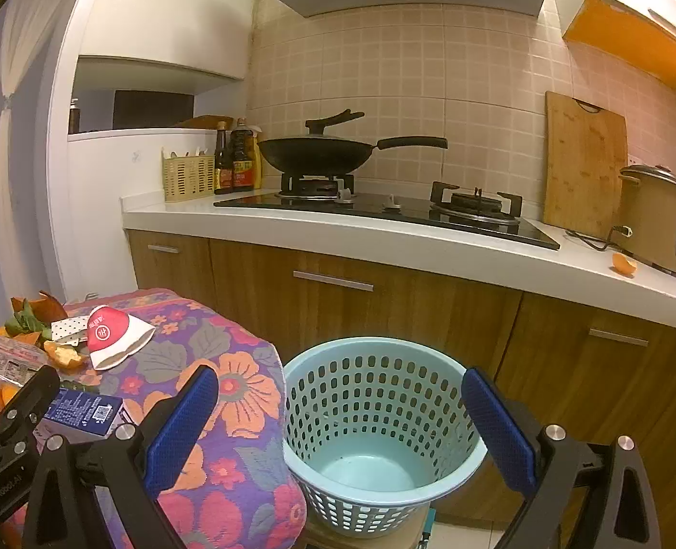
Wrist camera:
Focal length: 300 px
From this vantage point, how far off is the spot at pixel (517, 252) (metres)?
It's 0.348 metres away.
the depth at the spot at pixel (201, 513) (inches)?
I'd estimate 5.2 inches.
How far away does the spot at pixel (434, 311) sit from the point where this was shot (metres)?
Roughly 0.439 metres.
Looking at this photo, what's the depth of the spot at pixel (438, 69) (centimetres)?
The depth is 77.4 centimetres.
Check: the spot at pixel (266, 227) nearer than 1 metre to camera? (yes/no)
yes
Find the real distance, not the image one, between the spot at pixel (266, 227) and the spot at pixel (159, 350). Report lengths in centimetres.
Close to 27.9 centimetres.
